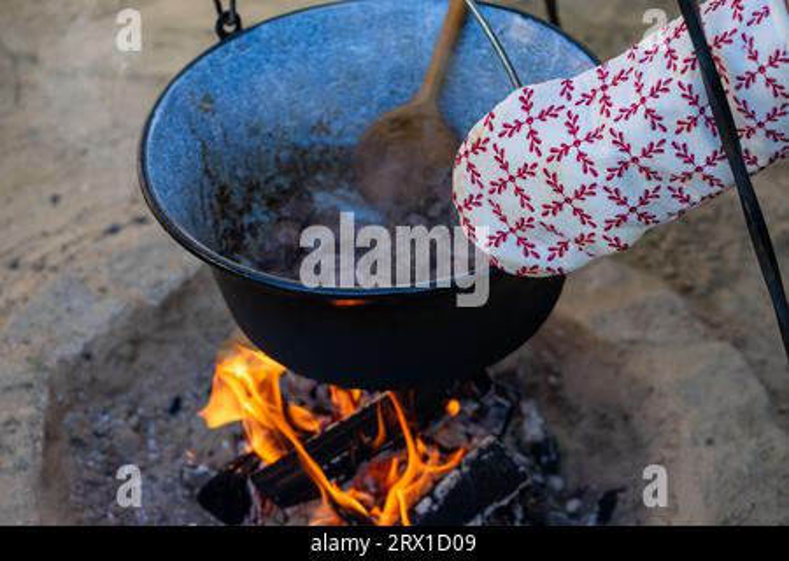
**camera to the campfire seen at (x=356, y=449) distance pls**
Approx. 1.22 m.

